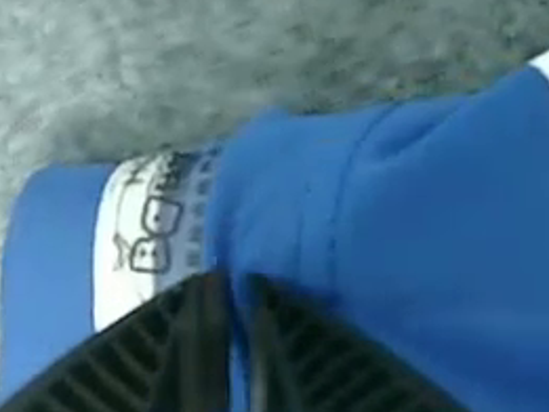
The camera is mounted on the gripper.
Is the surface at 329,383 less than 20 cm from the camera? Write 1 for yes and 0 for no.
1
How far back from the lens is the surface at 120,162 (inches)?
6.0 in from the camera.
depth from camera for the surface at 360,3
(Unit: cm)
That's 14.6 cm.
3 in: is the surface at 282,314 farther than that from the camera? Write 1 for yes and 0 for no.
1
